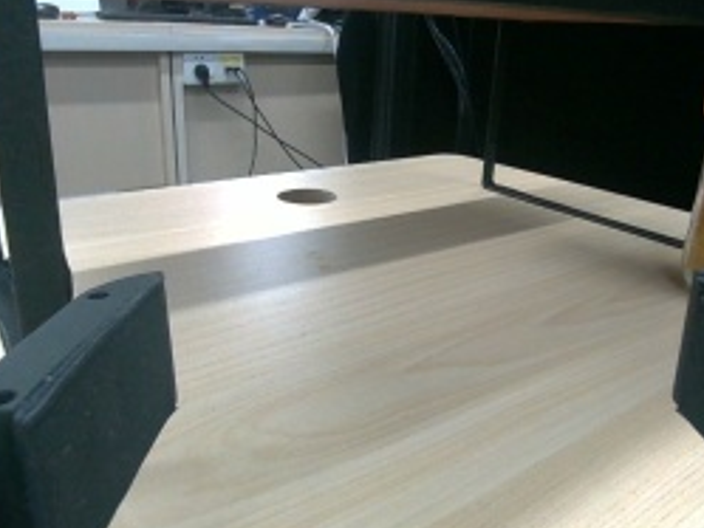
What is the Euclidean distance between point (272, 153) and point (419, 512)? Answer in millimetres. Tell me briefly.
Straight-line distance, point (272, 153) to point (419, 512): 1613 millimetres.
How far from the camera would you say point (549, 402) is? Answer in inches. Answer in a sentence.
Seen from the camera, point (549, 402) lies at a depth of 9.7 inches.
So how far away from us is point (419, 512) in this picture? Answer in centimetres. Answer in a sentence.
The depth of point (419, 512) is 18.9 centimetres.
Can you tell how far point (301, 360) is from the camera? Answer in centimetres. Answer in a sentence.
Relative to the camera, point (301, 360) sits at a depth of 27.4 centimetres.
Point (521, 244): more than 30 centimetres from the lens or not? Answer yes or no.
yes
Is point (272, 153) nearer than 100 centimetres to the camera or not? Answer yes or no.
no
